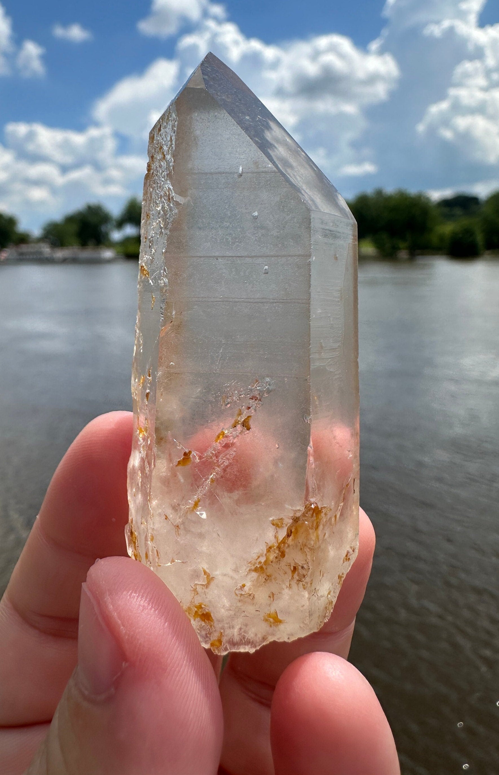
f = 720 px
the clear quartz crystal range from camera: 9.9 centimeters
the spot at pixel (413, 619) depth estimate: 14.7 centimeters
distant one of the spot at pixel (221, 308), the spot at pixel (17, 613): the spot at pixel (17, 613)
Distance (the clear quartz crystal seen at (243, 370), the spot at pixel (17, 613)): 6.0 centimeters
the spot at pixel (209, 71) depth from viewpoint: 10.2 centimeters
